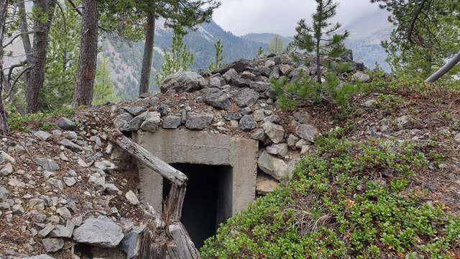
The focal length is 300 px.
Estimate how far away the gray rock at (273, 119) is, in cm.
546.1
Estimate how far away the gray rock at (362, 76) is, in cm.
600.4
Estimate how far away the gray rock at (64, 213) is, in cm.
353.0
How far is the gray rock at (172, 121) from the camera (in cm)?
518.2
